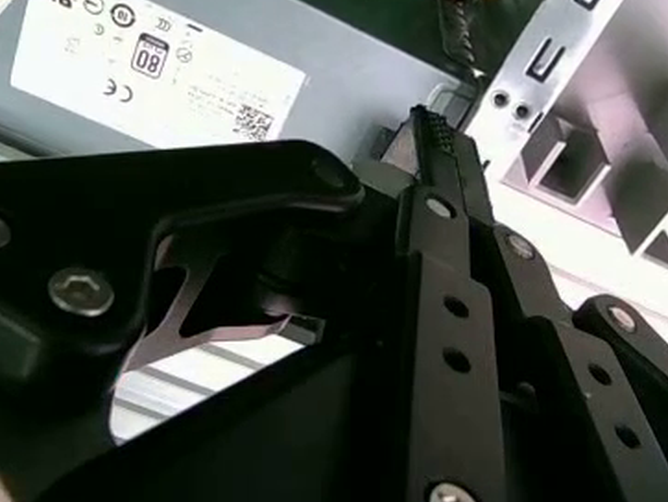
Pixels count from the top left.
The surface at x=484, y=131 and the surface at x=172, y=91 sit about 9.1 centimetres from each other.
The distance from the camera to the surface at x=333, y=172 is 11.6 centimetres.
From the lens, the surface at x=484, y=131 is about 19.7 centimetres away.
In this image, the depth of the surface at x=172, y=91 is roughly 21.3 centimetres.
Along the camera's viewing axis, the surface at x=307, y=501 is 6.9 centimetres out.
